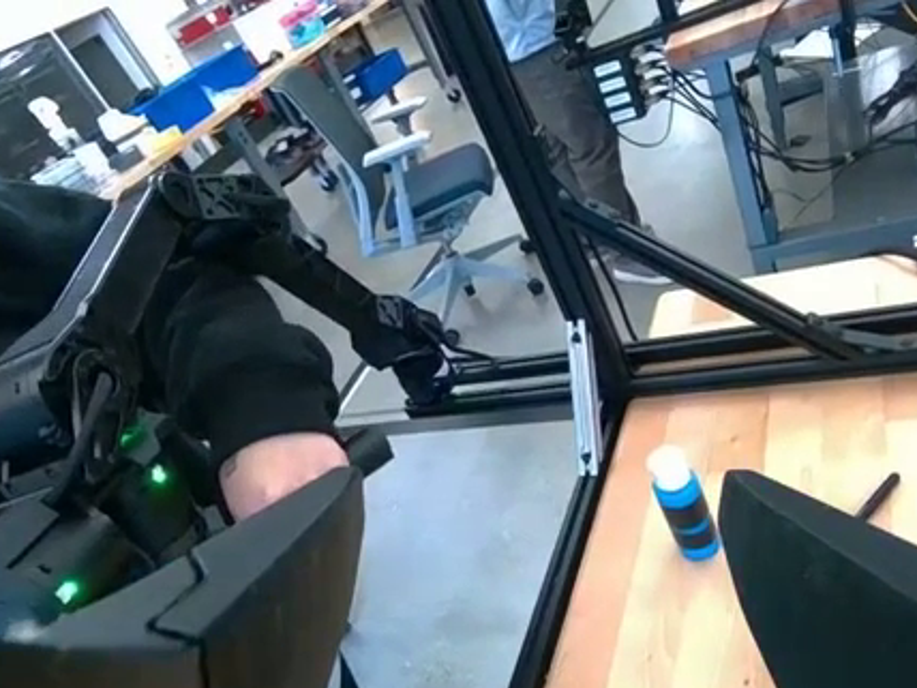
* **required lateral move for the white cap at (669, 468):** right
